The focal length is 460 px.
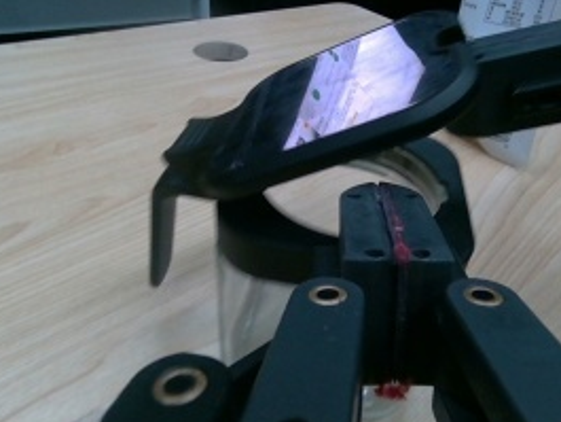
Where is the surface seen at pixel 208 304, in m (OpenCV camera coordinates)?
(-0.030, 0.040, 0.204)

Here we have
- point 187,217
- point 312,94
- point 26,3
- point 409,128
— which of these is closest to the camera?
point 409,128

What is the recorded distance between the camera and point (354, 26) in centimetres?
52.2

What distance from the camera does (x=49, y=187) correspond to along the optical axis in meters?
0.258

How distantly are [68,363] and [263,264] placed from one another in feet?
0.373

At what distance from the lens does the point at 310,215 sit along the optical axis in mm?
253

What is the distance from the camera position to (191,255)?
0.225 m

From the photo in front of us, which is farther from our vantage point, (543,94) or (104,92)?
(104,92)

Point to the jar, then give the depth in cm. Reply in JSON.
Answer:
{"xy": [255, 293], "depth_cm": 11.9}

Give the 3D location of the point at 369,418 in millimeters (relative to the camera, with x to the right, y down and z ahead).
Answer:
(33, 76, 166)

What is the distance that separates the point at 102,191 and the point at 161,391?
0.216 metres

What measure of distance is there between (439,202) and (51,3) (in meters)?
1.586

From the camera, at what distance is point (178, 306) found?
0.202 metres

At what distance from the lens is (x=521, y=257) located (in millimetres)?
237

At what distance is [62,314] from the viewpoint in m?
0.196

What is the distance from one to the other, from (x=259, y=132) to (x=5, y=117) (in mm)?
255

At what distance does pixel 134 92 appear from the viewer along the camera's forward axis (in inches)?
13.74

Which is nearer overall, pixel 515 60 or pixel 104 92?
pixel 515 60

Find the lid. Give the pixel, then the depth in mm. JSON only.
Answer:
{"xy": [329, 111], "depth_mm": 114}
